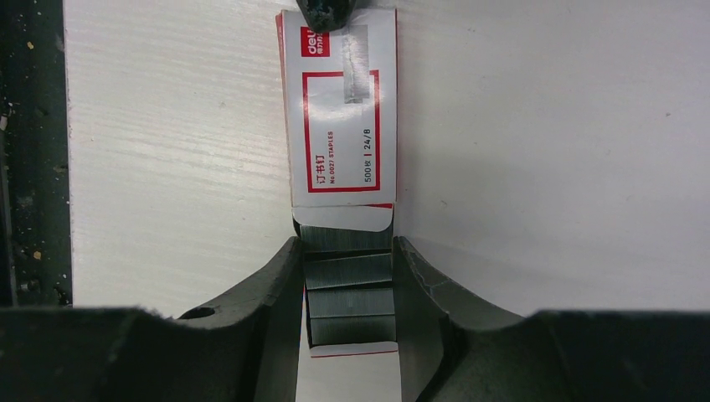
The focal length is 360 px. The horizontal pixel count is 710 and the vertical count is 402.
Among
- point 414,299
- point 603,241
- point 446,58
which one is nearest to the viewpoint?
point 414,299

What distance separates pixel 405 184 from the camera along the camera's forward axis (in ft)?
0.478

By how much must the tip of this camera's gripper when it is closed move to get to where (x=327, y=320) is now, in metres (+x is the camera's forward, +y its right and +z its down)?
(0.001, -0.009, 0.032)

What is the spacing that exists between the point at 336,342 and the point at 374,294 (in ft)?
0.089

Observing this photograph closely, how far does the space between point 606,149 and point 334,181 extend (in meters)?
0.108

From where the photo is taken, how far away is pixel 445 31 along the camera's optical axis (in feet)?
0.424

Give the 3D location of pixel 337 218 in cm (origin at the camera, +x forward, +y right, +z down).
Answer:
(13.7, -0.6, 0.6)

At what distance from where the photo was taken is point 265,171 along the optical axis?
14.4cm

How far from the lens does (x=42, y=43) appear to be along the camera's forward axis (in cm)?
14.6

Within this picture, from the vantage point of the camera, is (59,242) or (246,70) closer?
(246,70)

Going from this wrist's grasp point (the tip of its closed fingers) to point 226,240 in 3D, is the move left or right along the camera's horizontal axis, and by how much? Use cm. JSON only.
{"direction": "left", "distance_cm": 5.2}

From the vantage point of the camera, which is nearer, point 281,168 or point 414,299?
point 414,299

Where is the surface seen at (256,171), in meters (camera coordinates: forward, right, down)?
(0.144, -0.038, -0.012)

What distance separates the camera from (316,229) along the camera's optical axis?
0.139 m

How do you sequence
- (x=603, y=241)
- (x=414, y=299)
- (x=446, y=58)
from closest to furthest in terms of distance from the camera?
(x=414, y=299)
(x=446, y=58)
(x=603, y=241)

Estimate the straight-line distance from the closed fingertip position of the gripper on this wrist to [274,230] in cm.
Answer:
3.2

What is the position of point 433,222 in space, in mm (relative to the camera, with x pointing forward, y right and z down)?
(150, 33, 8)

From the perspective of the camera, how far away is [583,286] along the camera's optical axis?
0.159 m

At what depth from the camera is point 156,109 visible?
13.8 centimetres

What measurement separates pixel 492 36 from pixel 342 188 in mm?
77

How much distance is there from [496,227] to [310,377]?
0.111m

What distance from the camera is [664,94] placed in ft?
0.444

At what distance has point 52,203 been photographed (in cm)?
16.5

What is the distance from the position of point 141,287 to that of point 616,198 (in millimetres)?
207

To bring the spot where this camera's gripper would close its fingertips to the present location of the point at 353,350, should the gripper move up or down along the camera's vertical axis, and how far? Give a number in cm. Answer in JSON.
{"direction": "down", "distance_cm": 4.6}

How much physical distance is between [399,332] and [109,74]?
14.0 cm

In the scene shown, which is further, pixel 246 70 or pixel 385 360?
pixel 385 360
